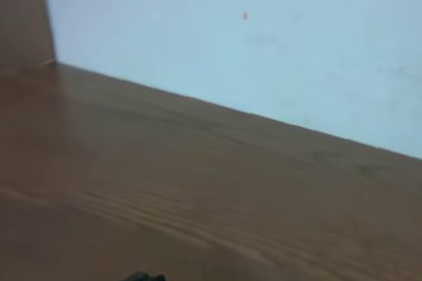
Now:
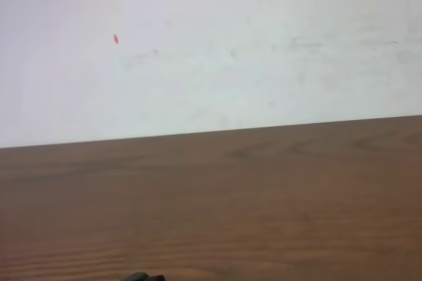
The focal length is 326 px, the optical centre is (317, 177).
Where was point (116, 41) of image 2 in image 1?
[244, 18]
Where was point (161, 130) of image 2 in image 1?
[248, 108]
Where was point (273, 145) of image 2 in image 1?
[347, 158]
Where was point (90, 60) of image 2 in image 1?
[214, 26]
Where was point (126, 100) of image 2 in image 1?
[229, 71]
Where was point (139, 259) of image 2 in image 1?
[208, 223]
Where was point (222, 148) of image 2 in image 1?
[299, 144]
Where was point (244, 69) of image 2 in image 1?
[345, 79]
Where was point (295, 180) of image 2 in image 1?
[362, 200]
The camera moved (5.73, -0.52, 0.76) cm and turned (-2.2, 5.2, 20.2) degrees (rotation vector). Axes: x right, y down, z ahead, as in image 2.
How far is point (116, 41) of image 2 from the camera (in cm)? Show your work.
In image 1: (244, 18)
Lens distortion: small
Without the rotation = (244, 18) rotated by (2.2, -5.2, -20.2) degrees = (155, 39)
Disparity in x = 155 - 116 = 39 px
Pixels from centre = 155 - 317 = -162 px
Depth = (focal length * move right - pixels from centre * move ahead) / disparity = (326 * 5.73 - (-162) * 0.76) / 39 = (1867.98 - (-123.12)) / 39 = 1991.1 / 39 = 51.1 cm
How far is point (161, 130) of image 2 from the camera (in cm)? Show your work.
In image 1: (248, 108)
Lens distortion: small
Without the rotation = (248, 108) rotated by (2.2, -5.2, -20.2) degrees = (194, 127)
Disparity in x = 194 - 161 = 33 px
Pixels from centre = 194 - 317 = -123 px
Depth = (focal length * move right - pixels from centre * move ahead) / disparity = (326 * 5.73 - (-123) * 0.76) / 33 = (1867.98 - (-93.48)) / 33 = 1961.46 / 33 = 59.4 cm
